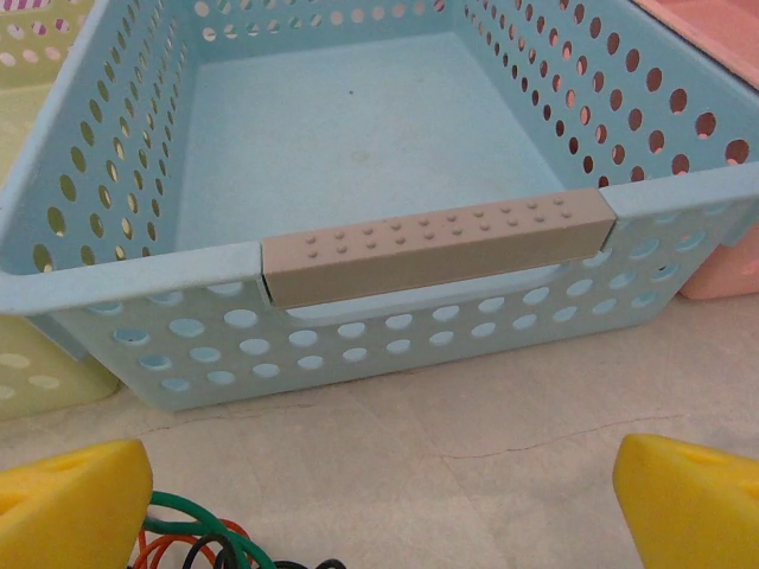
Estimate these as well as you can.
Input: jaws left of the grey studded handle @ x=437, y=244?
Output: yes
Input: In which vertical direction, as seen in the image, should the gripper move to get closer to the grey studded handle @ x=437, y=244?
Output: up
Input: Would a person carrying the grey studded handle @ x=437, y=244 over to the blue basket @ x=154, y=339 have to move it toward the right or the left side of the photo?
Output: left
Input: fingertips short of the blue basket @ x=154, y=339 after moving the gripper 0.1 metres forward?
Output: no
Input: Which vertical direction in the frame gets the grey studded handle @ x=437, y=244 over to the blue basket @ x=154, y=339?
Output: down
